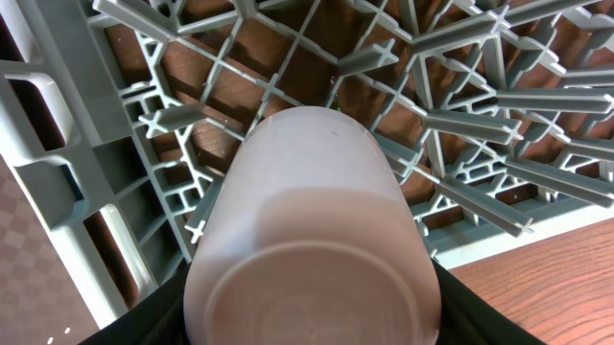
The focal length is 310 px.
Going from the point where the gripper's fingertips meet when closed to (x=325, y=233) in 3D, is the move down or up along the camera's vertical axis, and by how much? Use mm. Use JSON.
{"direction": "up", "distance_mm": 22}

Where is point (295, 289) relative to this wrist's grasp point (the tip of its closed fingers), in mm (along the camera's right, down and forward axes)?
(-2, -9, -27)

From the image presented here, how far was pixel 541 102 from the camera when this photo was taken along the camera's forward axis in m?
0.189

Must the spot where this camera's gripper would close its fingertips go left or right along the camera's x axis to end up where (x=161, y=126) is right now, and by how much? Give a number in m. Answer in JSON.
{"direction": "left", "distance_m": 0.061}

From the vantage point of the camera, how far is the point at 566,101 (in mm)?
171

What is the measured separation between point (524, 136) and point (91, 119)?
29.2cm

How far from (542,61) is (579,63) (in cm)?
3.1

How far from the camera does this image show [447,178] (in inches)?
9.16

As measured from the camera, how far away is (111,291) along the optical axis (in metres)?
0.149

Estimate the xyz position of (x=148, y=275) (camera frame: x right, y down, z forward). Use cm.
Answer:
(-9.1, 6.1, 18.1)

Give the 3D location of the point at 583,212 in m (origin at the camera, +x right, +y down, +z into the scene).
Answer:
(0.213, 0.032, 0.235)

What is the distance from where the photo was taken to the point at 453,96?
0.223m

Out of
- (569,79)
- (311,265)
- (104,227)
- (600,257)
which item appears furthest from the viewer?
(600,257)

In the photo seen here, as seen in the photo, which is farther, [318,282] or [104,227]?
[104,227]

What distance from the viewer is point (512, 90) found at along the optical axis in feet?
0.703

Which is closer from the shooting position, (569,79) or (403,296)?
(403,296)

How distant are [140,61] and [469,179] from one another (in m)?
0.251

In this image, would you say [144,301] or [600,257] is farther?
[600,257]

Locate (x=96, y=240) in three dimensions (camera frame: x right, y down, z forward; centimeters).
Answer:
(-10.3, 3.4, 15.3)

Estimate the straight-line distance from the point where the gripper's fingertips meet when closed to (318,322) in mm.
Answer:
26

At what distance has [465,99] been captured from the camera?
222 millimetres

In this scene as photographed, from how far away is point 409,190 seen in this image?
241 mm

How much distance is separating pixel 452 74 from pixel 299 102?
11.0cm

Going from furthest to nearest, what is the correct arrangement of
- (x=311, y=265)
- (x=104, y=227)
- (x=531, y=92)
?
(x=531, y=92) → (x=104, y=227) → (x=311, y=265)

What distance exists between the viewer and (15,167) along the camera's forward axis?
126 millimetres

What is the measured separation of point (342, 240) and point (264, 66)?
0.582 ft

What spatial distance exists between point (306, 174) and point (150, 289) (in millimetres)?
154
